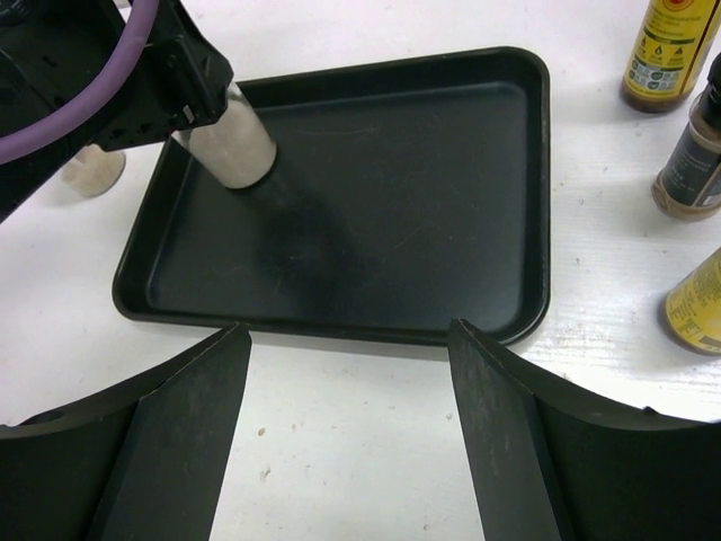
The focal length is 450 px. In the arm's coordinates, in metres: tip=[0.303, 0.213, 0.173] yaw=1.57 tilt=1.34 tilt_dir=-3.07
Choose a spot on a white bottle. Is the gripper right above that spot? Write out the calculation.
White bottle: pixel (232, 141)
Where the gripper would land: (431, 407)
Gap right in the picture ≈ -0.135 m
Gap up in the picture ≈ 0.208 m
Picture right, in the arm's axes = (cos(yaw), sin(yaw)) = (cos(1.57), sin(1.57)) = (0.001, 1.000)
Picture up, in the arm's axes = (-sin(yaw), cos(yaw)) = (-1.000, 0.001)
Move = gap right * picture right + gap up * picture up = -0.135 * (0.001, 1.000) + 0.208 * (-1.000, 0.001) = (-0.208, -0.135) m
New position = tip + move = (0.303, 0.213) + (-0.208, -0.135) = (0.095, 0.078) m
Distance to move = sqrt((-0.208)^2 + (-0.135)^2) = 0.248 m
Lined up (within 0.02 m)? 0.248 >= 0.02, so no
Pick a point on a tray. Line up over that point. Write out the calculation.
Tray: pixel (451, 214)
Where the gripper would land: (431, 407)
Gap right in the picture ≈ 0.026 m
Gap up in the picture ≈ 0.135 m
Picture right, in the arm's axes = (cos(yaw), sin(yaw)) = (cos(1.57), sin(1.57)) = (0.001, 1.000)
Picture up, in the arm's axes = (-sin(yaw), cos(yaw)) = (-1.000, 0.001)
Move = gap right * picture right + gap up * picture up = 0.026 * (0.001, 1.000) + 0.135 * (-1.000, 0.001) = (-0.135, 0.026) m
New position = tip + move = (0.303, 0.213) + (-0.135, 0.026) = (0.168, 0.239) m
Distance to move = sqrt((-0.135)^2 + 0.026^2) = 0.137 m
Already lined up (within 0.02 m)? 0.137 >= 0.02, so no
